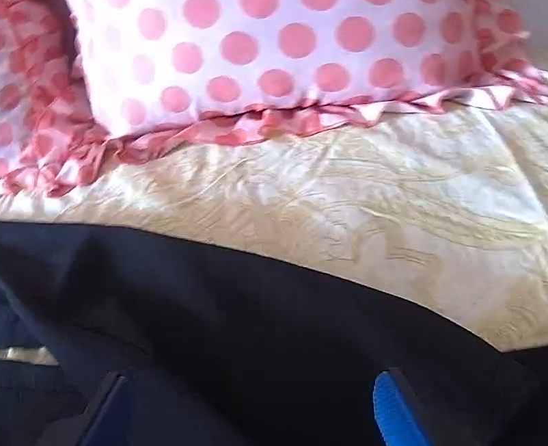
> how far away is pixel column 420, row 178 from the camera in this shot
27.1 cm
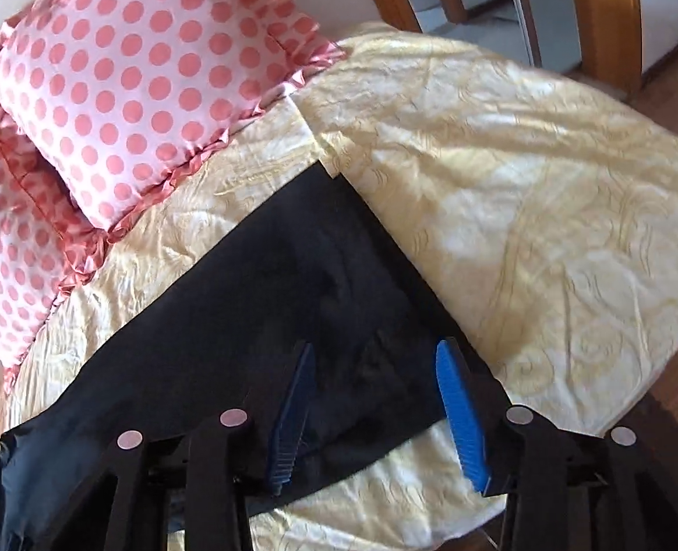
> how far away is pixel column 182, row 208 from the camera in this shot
37.2 cm
